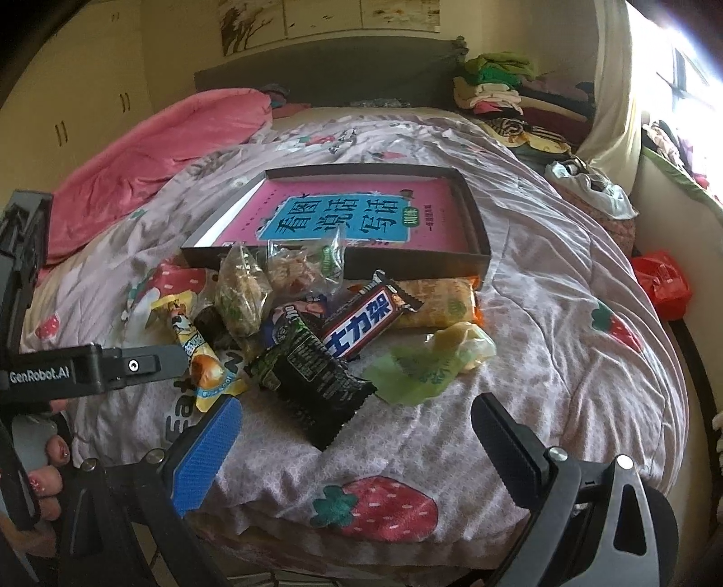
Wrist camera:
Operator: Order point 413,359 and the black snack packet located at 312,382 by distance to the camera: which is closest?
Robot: Of the two, point 413,359 and the black snack packet located at 312,382, the one nearest the camera is the black snack packet located at 312,382.
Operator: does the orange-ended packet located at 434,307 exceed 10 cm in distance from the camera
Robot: Yes
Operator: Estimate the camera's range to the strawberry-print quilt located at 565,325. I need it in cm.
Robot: From the viewpoint of this photo, the strawberry-print quilt located at 565,325 is 18.8 cm away.
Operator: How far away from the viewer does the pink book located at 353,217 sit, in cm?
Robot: The pink book located at 353,217 lies at roughly 30.7 cm from the camera.
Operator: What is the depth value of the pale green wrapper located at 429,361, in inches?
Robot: The camera is separated from the pale green wrapper located at 429,361 by 6.7 in.
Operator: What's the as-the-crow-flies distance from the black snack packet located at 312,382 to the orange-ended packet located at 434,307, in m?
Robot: The actual distance between the black snack packet located at 312,382 and the orange-ended packet located at 434,307 is close to 0.100 m.
